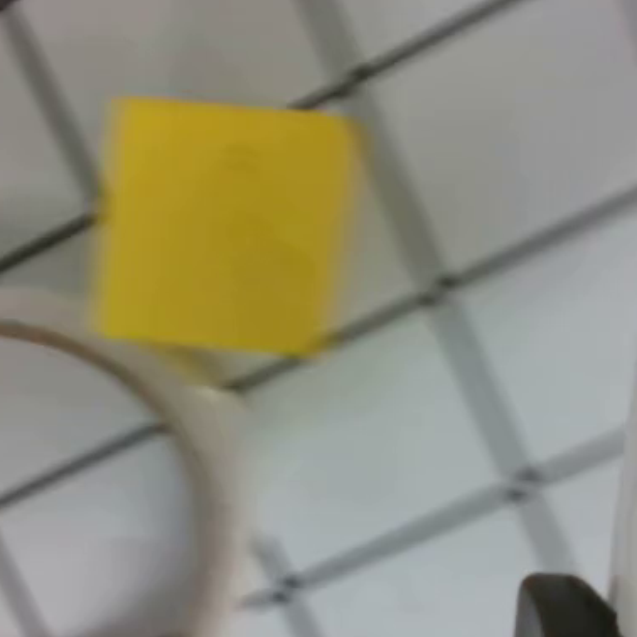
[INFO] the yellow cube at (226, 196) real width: 3.6 cm
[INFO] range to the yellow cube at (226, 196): 15.1 cm
